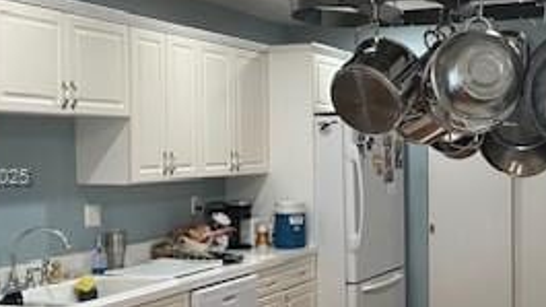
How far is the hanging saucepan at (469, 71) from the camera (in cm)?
250.6
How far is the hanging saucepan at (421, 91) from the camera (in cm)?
269.4
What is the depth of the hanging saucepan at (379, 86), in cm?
267.4
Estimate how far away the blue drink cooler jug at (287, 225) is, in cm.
546.1
